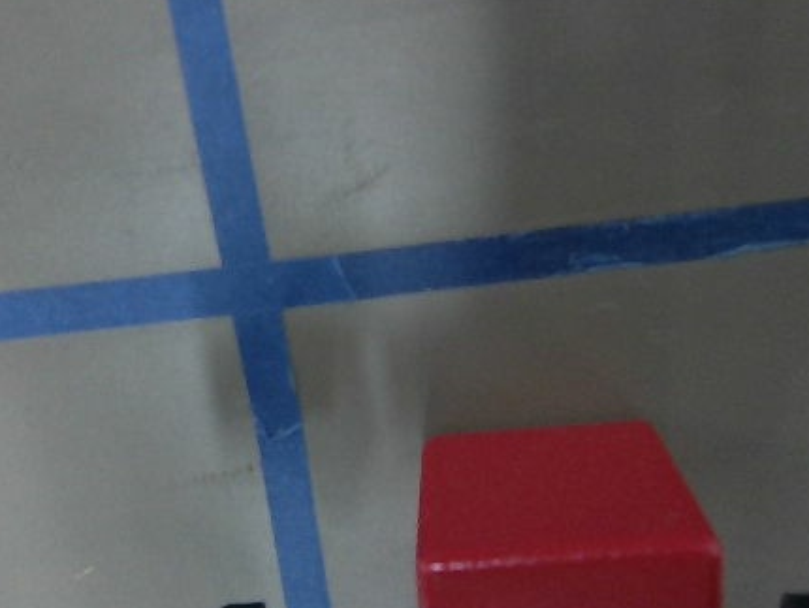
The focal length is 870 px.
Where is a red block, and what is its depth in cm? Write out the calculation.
Pixel: (569, 558)
Endpoints: (418, 589), (719, 589)
Span in pixels = 719 - 418 = 301 px
True span: about 5.0 cm
Distance = focal length * true span / span in pixels = 870 * 5.0 / 301 = 14.5 cm
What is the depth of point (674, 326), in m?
0.181
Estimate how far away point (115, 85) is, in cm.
16.7
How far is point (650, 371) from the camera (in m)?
0.184
